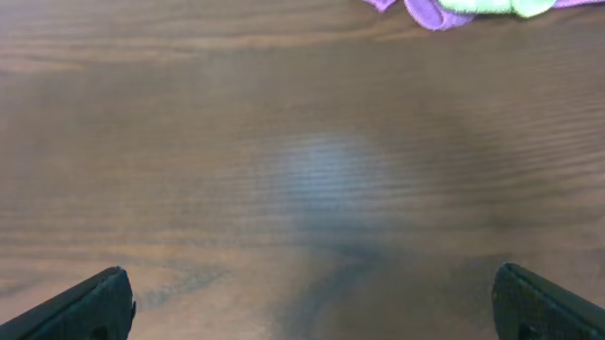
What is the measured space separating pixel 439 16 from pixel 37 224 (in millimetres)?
326

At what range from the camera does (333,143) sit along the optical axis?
0.249 meters

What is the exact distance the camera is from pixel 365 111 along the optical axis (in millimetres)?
259

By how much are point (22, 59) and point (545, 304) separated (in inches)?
16.11

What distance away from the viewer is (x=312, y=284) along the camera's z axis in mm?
204

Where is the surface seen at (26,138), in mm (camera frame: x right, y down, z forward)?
(-207, -24, 279)

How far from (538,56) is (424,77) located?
0.283 feet

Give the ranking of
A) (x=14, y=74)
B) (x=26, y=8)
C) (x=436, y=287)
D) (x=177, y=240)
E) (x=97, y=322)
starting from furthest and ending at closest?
1. (x=26, y=8)
2. (x=14, y=74)
3. (x=177, y=240)
4. (x=436, y=287)
5. (x=97, y=322)

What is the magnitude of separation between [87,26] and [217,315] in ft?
0.972

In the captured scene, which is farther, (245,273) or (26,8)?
(26,8)

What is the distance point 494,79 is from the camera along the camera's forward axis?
261 mm

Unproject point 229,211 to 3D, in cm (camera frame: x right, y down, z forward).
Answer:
(-4.5, 2.6, 23.1)

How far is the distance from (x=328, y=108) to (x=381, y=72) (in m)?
0.051

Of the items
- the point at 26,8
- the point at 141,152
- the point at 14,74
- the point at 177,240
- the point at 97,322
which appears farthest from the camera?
the point at 26,8

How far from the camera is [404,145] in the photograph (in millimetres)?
242

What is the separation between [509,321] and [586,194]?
17.4 cm

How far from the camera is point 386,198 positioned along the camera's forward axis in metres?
0.225

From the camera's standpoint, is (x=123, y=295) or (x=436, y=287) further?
(x=436, y=287)

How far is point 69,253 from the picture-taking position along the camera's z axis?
0.228 m

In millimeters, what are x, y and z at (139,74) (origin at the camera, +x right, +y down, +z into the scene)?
(-133, -79, 302)

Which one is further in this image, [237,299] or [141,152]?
[141,152]

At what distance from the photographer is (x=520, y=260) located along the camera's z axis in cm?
19.8

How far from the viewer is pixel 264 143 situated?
10.04 inches
